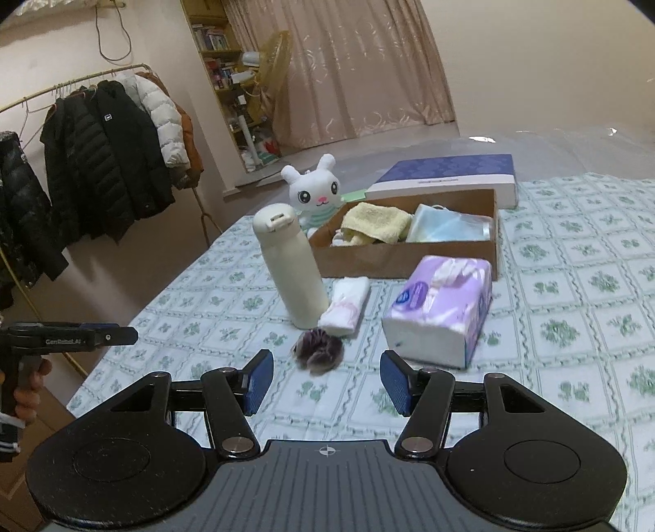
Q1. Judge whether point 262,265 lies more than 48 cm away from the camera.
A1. Yes

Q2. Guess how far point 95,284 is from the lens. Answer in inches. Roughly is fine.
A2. Around 50 in

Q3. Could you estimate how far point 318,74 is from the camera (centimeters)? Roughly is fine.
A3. Around 191 cm

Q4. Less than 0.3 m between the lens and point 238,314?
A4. No

